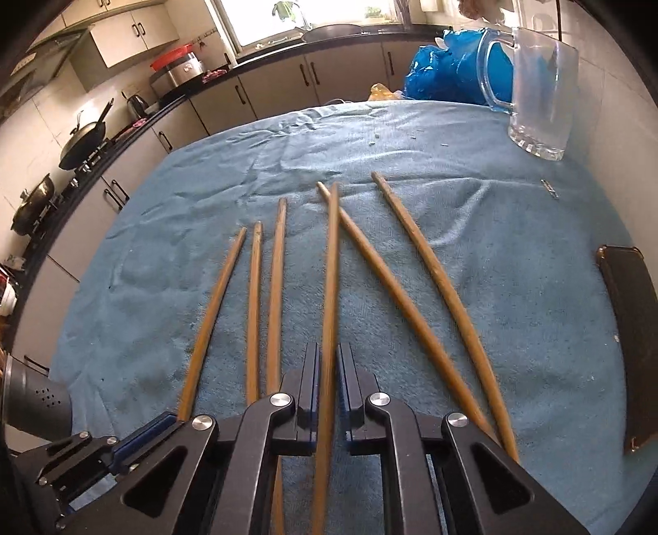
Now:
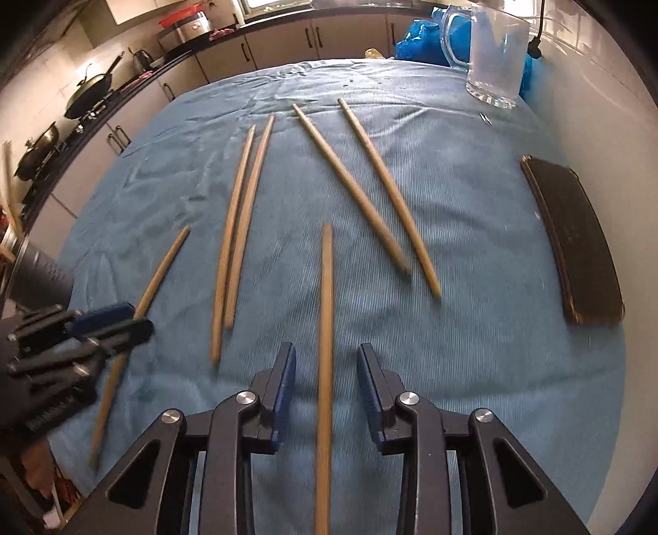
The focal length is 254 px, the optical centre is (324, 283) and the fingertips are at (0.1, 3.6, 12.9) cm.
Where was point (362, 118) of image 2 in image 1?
[413, 209]
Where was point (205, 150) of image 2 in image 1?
[198, 257]
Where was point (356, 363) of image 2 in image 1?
out of view
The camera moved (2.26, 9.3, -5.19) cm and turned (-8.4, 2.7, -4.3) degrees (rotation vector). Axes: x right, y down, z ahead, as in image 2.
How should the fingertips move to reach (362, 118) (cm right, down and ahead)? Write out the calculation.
Same point in image 1: (413, 209)
Lens distortion: too large to triangulate
Depth ≈ 21.4 cm
Right of the camera ≈ 3.8 cm
Down from the camera ≈ -16.7 cm
Offset = (right, down, depth) - fingertips = (3.8, -16.7, 21.4) - (0.1, 3.6, 12.9) = (3.7, -20.3, 8.5) cm
Would the fingertips close on that exact spot? no
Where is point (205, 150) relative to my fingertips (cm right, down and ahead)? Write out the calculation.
Same point in image 1: (198, 257)
Lens distortion: too large to triangulate
Depth ≈ 23.7 cm
Right of the camera ≈ -13.7 cm
Down from the camera ≈ -15.3 cm
Offset = (right, down, depth) - fingertips = (-13.7, -15.3, 23.7) - (0.1, 3.6, 12.9) = (-13.8, -18.9, 10.8) cm
Would the fingertips close on that exact spot? no
